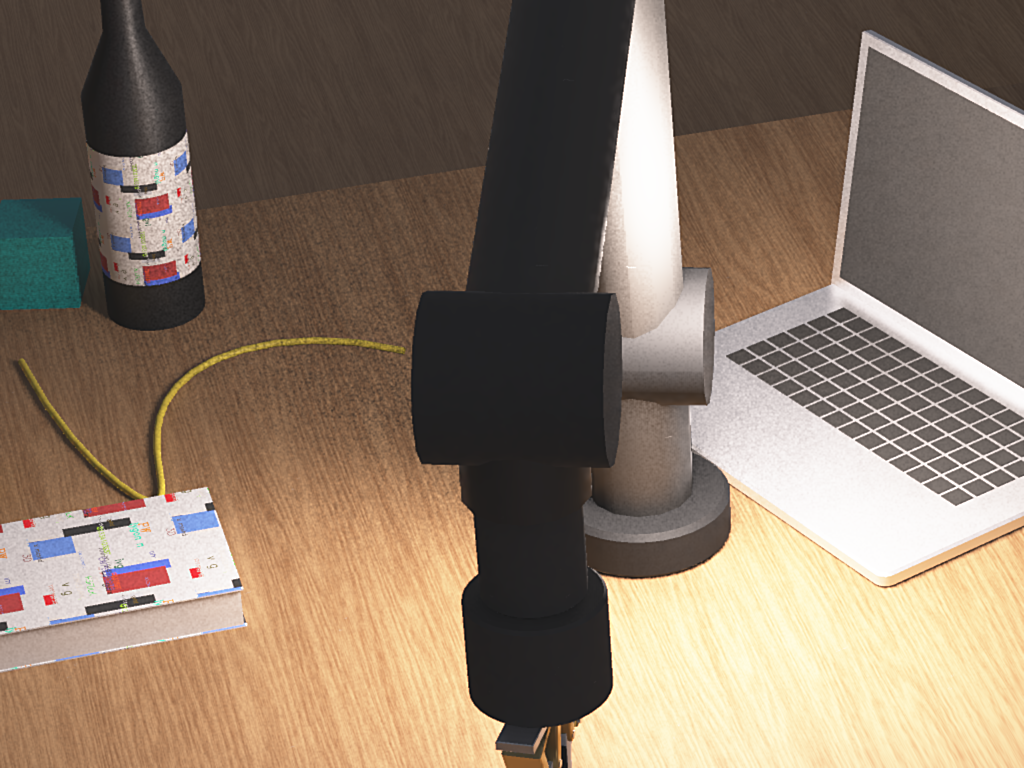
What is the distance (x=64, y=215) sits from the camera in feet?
10.063

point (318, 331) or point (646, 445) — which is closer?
point (646, 445)

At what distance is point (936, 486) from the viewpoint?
9.055 feet

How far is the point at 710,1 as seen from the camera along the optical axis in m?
5.127

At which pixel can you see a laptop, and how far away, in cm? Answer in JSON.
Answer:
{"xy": [894, 340], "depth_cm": 293.3}

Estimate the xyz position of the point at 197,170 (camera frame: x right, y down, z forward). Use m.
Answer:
(-0.381, -0.259, 4.803)

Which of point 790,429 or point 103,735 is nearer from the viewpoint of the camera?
point 103,735

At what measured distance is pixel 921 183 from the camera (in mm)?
2902

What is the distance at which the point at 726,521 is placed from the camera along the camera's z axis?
2726mm

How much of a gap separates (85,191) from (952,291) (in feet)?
6.762

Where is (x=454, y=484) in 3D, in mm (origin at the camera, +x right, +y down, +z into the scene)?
(-41, 72, 2821)

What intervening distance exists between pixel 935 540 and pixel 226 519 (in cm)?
50.0

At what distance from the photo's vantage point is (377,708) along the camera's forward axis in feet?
8.505

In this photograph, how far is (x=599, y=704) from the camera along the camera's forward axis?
219.0 centimetres

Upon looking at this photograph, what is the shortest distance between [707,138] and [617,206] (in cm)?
71.5

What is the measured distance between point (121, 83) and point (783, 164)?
0.579 metres

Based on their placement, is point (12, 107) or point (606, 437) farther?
point (12, 107)

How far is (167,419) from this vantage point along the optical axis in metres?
2.920
